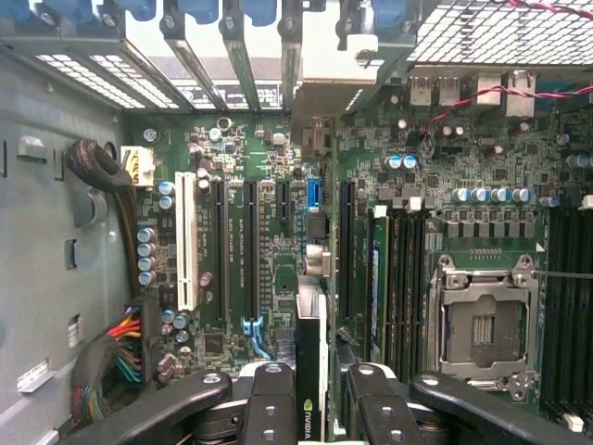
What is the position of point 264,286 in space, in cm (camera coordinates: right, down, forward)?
(-2.1, 3.9, 24.2)

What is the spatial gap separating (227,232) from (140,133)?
0.084 metres

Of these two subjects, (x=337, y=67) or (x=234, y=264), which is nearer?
(x=337, y=67)

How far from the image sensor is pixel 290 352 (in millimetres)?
127

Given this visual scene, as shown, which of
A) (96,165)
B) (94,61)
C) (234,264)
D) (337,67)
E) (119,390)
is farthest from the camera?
(234,264)

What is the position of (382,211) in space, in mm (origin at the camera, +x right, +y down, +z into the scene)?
(52, -9, 221)

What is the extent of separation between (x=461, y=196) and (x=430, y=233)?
0.031m

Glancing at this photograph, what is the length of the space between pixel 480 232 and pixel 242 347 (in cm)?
17.4

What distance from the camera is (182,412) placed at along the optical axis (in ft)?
0.283

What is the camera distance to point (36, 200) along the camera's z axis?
153 mm

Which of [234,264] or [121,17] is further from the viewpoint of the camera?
[234,264]

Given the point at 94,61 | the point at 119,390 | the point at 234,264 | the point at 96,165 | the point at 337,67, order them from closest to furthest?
the point at 337,67 → the point at 94,61 → the point at 96,165 → the point at 119,390 → the point at 234,264

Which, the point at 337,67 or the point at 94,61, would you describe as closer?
the point at 337,67

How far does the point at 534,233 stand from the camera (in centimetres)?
24.2

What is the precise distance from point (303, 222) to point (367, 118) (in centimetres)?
8.0

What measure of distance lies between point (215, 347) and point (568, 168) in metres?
0.265

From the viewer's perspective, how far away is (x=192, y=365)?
0.244m

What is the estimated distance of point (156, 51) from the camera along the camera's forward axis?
0.140 meters

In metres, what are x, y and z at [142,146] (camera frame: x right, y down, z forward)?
(-0.098, -0.052, 0.233)

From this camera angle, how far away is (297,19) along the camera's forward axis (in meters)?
0.124

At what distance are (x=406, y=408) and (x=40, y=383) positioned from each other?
15.2cm

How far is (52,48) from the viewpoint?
13.1 cm

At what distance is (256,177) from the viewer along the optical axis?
23.7cm
